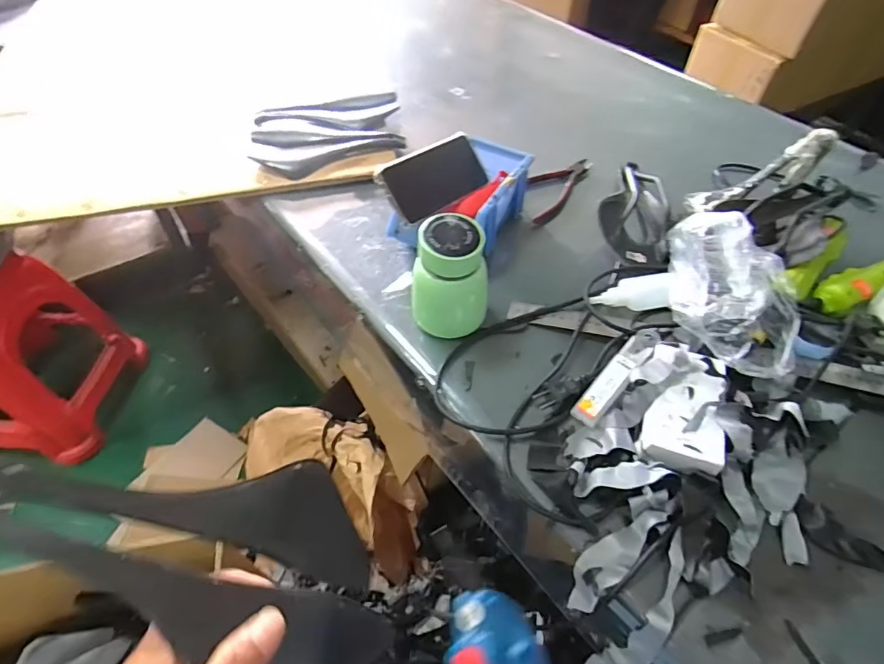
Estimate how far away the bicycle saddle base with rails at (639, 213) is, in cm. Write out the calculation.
Edges: (633, 162), (633, 264)
Actual size ≈ 13.0 cm
Size in pixels = 264 − 162 = 102 px
Focal length ≈ 490 px
Depth = focal length × actual size ÷ size in pixels = 490 × 13.0 ÷ 102 = 62.5 cm
